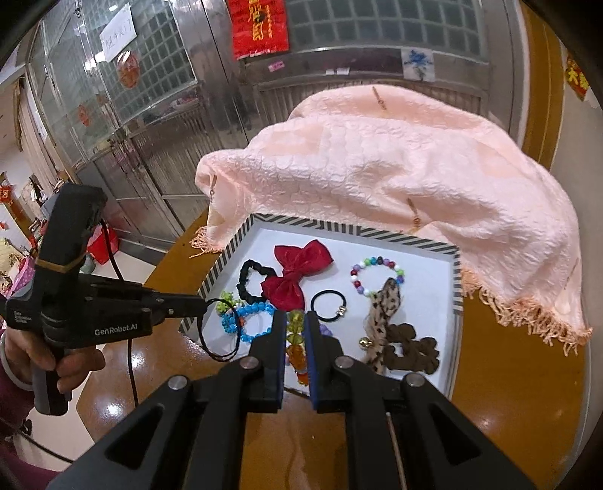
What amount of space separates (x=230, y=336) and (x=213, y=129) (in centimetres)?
72.2

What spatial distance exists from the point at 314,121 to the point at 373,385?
469 mm

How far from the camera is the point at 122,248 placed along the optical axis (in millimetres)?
2027

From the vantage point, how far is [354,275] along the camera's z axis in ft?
0.982

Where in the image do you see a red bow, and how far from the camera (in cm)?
(297,271), 30.9 cm

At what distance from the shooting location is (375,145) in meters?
0.336

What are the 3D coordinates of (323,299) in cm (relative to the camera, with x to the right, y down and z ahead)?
(4.1, 5.4, 29.4)

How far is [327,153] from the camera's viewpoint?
33.3 centimetres

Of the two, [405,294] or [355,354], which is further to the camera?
[405,294]

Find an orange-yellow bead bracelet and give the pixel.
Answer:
(296, 339)

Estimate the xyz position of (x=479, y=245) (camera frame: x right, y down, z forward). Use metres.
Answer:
(0.256, -0.016, 0.238)

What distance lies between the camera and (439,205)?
26.9cm

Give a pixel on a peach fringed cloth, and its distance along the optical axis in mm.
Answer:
(414, 169), 304 mm

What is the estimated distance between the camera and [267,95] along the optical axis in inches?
21.16

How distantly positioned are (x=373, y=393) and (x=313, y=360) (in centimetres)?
2.9

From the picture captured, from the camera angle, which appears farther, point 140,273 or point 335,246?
point 140,273

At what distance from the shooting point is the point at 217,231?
403 mm

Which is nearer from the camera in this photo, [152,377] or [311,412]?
[311,412]

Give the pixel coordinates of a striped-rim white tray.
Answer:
[457,279]

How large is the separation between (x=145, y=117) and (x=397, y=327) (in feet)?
3.777

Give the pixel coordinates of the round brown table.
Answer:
(508, 377)

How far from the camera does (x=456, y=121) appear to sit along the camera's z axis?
0.312m
